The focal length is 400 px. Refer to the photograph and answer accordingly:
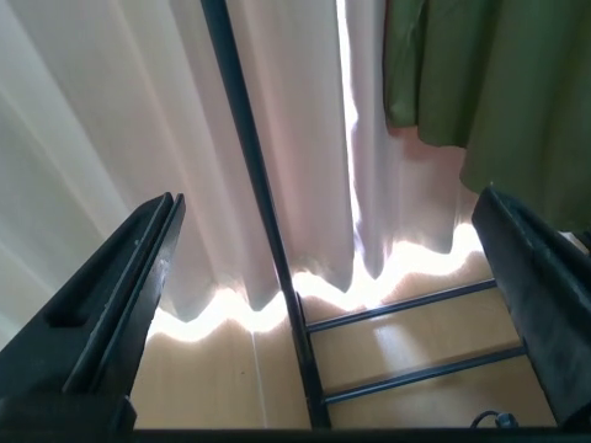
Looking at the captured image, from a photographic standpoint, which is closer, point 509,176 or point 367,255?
point 509,176

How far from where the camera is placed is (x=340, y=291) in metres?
0.975

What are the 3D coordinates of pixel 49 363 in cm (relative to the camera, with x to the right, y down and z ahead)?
(-5.7, 3.3, 9.3)

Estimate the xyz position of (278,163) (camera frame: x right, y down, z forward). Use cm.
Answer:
(-3.2, -11.0, 75.7)

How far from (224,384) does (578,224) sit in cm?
74.2

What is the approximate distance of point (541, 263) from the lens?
121mm

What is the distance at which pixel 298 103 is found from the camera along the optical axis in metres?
0.645

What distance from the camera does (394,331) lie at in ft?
2.926

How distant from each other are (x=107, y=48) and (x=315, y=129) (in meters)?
0.324

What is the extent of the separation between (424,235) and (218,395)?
595mm

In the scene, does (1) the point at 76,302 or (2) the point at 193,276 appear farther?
(2) the point at 193,276

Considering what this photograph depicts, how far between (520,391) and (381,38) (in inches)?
27.14

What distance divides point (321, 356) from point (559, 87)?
673 millimetres

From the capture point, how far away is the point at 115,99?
1.881ft

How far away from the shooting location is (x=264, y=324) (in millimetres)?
972

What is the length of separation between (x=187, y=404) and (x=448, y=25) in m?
0.868

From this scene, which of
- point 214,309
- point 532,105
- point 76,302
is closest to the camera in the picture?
point 76,302

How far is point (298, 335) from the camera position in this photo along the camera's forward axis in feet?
2.520

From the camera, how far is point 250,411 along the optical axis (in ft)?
2.779

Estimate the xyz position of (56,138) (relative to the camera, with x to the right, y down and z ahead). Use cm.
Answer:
(-35.5, -12.4, 59.4)

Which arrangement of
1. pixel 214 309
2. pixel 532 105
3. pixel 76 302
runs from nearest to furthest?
pixel 76 302
pixel 532 105
pixel 214 309

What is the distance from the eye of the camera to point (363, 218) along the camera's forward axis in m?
0.830

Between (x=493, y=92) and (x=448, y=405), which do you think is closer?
(x=493, y=92)
